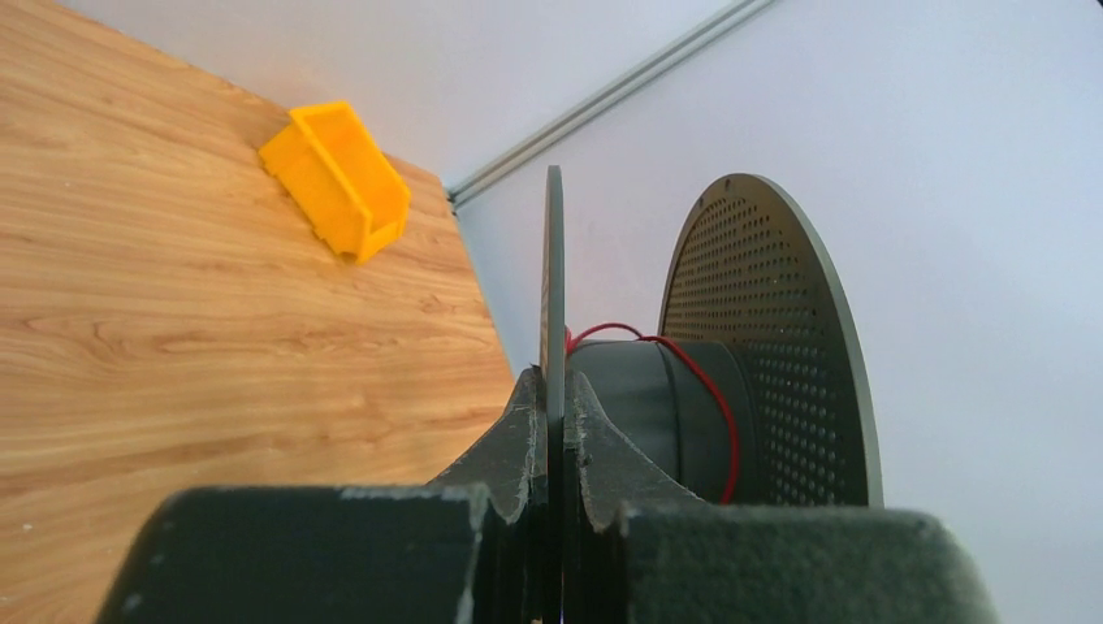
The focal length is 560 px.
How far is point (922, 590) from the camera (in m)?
0.032
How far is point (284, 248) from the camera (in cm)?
62.0
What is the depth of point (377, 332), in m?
0.696
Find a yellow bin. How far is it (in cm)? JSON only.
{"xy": [323, 156], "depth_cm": 62.7}
